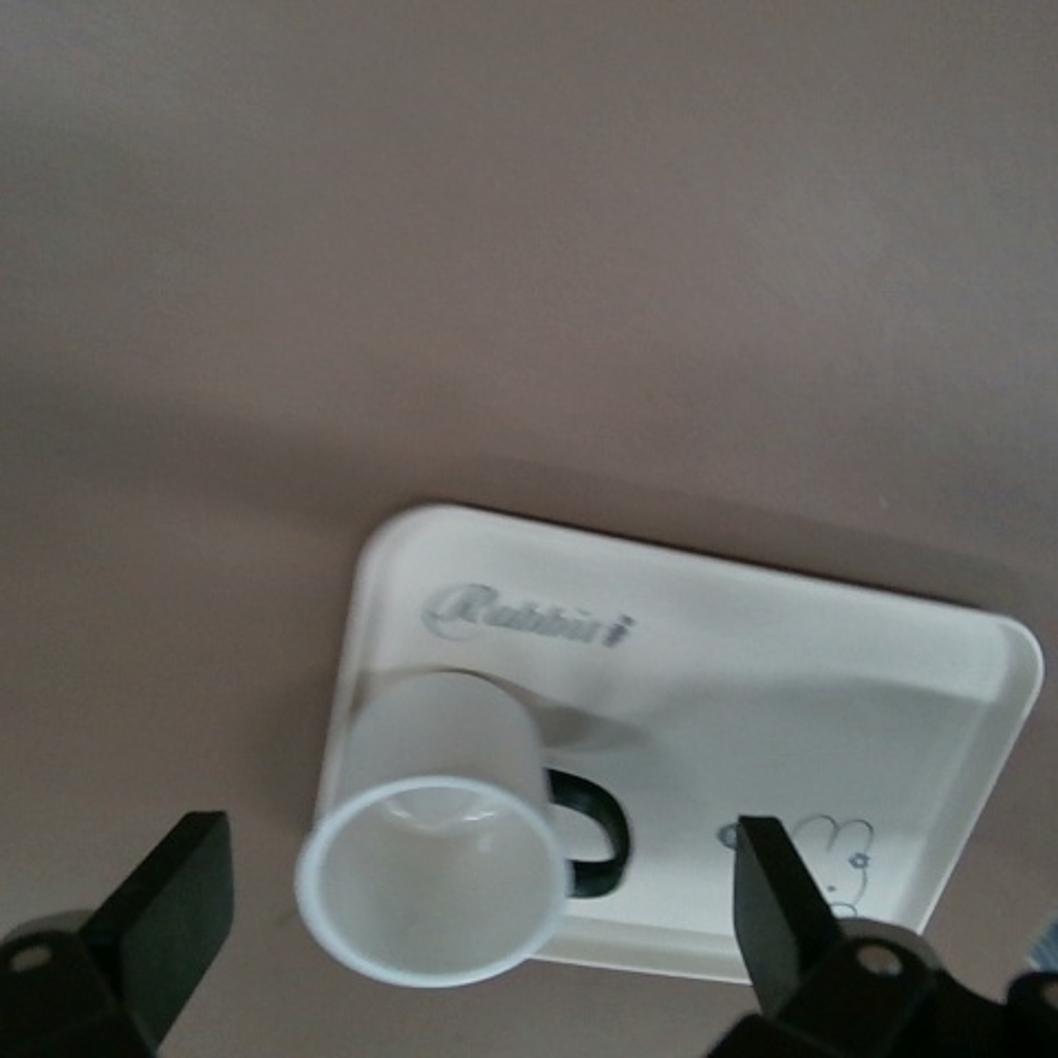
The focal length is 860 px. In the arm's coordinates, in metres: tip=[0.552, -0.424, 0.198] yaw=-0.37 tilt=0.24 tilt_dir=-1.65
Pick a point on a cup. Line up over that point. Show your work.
Cup: pixel (433, 876)
Going straight down, the gripper lands at: (475, 540)
Gap right in the image ≈ -0.023 m
Gap up in the image ≈ -0.132 m
Image right, in the arm's axes = (cos(yaw), sin(yaw)) = (cos(-0.37), sin(-0.37)) = (0.932, -0.362)
Image up, in the arm's axes = (-sin(yaw), cos(yaw)) = (0.362, 0.932)
Move = gap right * image right + gap up * image up = -0.023 * (0.932, -0.362) + (-0.132) * (0.362, 0.932) = (-0.069, -0.115) m
New position = tip + move = (0.552, -0.424) + (-0.069, -0.115) = (0.483, -0.539) m
Length of the move = sqrt((-0.069)^2 + (-0.115)^2) = 0.134 m
Already lined up (within 0.02 m)? 0.134 >= 0.02, so no
